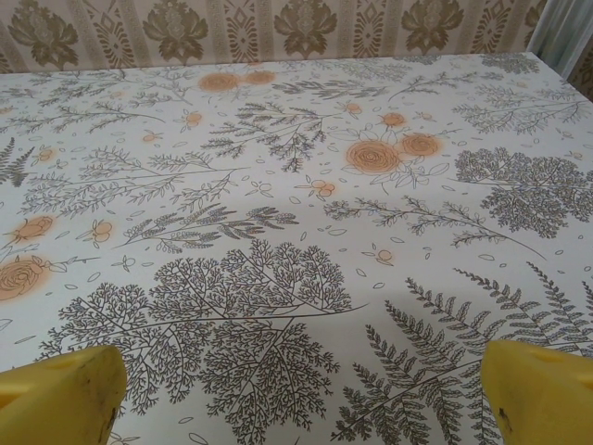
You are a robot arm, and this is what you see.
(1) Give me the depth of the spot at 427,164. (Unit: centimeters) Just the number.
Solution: 26.7
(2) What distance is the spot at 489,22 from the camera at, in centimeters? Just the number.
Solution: 40.7
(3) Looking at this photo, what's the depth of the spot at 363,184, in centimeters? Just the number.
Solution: 25.3
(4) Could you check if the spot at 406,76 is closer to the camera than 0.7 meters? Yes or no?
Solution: Yes
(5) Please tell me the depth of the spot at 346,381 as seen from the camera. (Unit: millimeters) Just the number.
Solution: 163
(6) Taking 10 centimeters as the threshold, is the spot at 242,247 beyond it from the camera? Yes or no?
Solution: Yes
